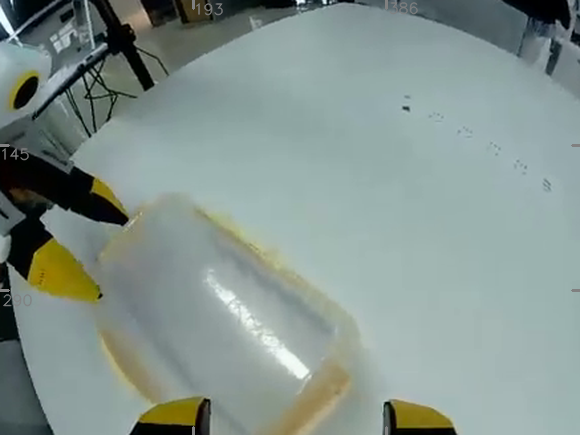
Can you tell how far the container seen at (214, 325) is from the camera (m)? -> It's about 0.208 metres away.
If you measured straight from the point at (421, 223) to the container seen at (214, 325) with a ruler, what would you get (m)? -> ~0.200 metres
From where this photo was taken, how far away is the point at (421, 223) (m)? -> Roughly 0.233 metres from the viewpoint.
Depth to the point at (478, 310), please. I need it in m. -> That's 0.180 metres.
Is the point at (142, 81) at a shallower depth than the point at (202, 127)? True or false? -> False.
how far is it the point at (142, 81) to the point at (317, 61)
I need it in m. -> I get 0.522 metres.
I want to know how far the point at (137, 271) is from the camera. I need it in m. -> Around 0.251 metres.
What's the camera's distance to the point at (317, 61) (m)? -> Its depth is about 0.444 metres.
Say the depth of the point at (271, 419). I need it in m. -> Maybe 0.160 metres.
